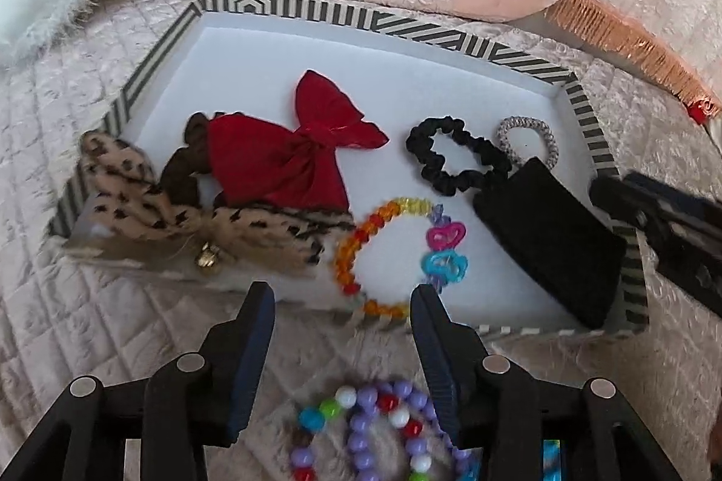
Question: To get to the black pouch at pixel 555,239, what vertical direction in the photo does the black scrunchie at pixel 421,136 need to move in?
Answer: down

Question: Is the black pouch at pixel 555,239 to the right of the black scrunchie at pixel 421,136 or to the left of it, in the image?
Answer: right

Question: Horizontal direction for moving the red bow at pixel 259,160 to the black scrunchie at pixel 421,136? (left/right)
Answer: right

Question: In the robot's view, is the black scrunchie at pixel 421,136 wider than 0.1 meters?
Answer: No.

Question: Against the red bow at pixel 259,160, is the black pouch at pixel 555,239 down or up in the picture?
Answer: down

